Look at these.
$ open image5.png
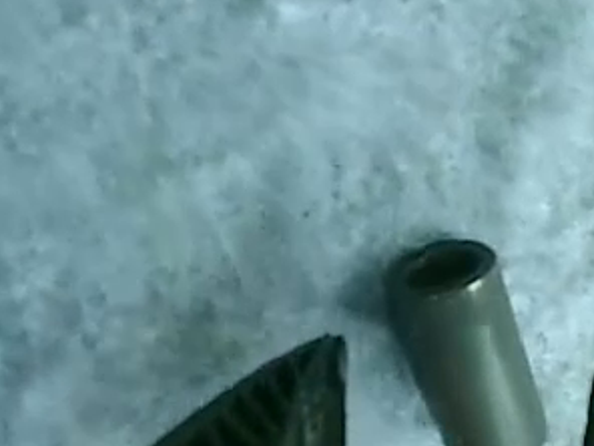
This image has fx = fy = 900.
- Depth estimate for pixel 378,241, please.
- 14.3 cm.
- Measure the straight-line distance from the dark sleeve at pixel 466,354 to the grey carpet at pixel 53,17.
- I get 7.5 cm.
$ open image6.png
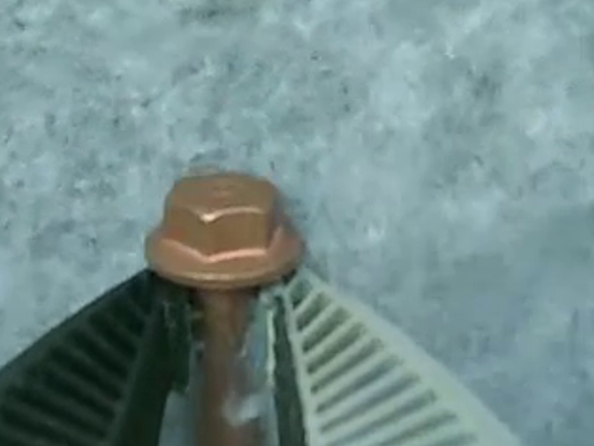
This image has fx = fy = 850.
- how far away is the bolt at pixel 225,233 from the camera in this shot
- It's about 11.2 cm away.
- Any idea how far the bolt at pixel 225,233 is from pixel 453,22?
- About 4.1 cm.
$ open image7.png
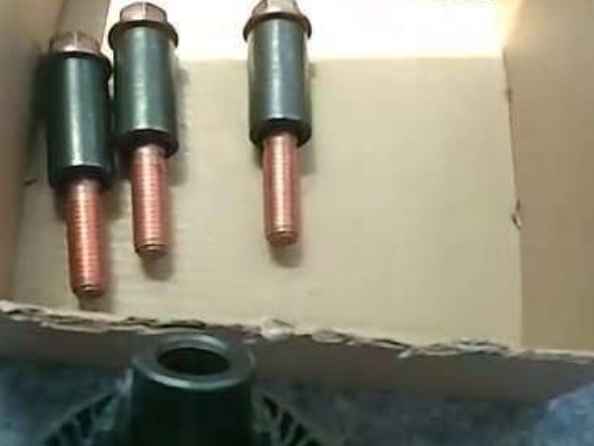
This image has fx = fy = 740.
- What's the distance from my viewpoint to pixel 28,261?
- Somewhere near 19.4 cm.
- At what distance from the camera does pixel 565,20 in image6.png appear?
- 11.2 cm from the camera.
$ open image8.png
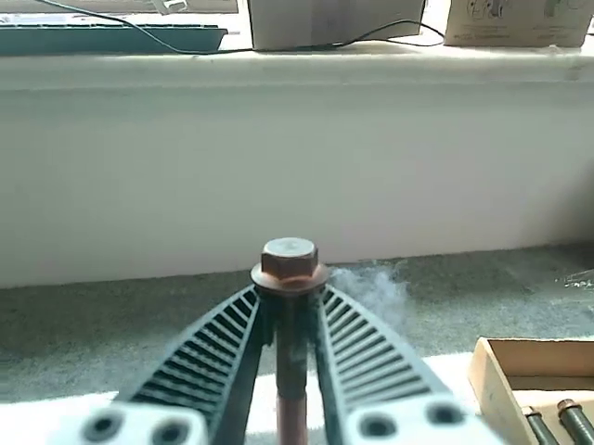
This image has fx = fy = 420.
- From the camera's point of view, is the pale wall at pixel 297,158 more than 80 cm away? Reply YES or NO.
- NO.
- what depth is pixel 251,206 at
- The camera is 50.9 cm from pixel 251,206.
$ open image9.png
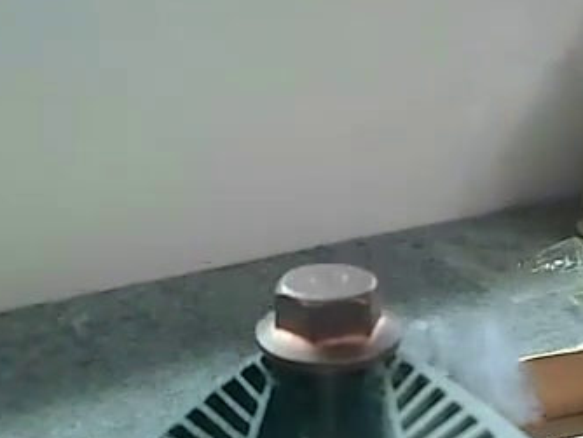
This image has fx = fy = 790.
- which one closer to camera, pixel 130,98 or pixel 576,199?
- Pixel 130,98 is closer.
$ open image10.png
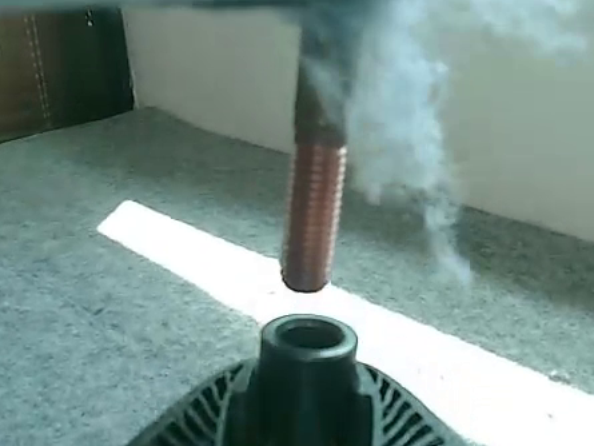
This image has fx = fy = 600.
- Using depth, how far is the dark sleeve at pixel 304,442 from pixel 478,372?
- I get 23.8 cm.
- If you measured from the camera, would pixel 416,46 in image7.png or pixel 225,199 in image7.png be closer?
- Going with pixel 225,199 in image7.png.
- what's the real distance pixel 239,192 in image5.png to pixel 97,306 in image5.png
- Just about 2.7 cm.
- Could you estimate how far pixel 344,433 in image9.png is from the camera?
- 11.1 cm.
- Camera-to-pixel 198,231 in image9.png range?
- It's 54.2 cm away.
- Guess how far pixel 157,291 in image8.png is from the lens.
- Around 51.3 cm.
